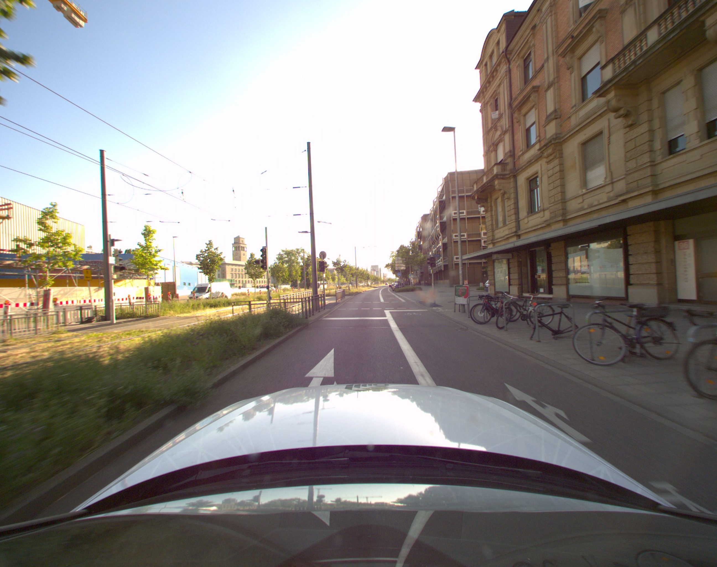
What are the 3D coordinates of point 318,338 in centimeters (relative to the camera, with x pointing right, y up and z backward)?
(-126, -156, -749)

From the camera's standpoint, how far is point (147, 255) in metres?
29.0

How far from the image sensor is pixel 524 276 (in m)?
17.7

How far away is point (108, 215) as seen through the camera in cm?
1582

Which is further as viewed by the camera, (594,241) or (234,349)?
(594,241)

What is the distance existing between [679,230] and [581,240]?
3.45 meters

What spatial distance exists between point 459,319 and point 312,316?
20.7ft

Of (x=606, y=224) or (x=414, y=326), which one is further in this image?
(x=606, y=224)

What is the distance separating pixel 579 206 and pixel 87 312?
26.9 metres

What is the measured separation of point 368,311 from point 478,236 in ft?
137

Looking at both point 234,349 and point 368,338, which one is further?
point 368,338

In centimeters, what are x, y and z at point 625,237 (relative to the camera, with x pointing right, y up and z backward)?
(1031, 174, -1055)

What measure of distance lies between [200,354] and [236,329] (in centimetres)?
145

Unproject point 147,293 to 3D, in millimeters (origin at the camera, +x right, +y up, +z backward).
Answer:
(-22691, -1168, -28207)

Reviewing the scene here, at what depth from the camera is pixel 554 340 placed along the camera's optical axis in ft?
20.5

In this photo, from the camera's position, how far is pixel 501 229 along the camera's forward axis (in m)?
20.1

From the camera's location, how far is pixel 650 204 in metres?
8.04

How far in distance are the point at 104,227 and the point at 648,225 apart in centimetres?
2599

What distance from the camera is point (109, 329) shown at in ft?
39.4

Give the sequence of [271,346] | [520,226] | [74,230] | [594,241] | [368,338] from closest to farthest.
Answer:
[271,346]
[368,338]
[594,241]
[520,226]
[74,230]

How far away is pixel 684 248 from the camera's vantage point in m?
9.10

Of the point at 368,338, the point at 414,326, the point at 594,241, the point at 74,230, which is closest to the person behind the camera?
the point at 368,338

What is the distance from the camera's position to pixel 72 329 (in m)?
11.8
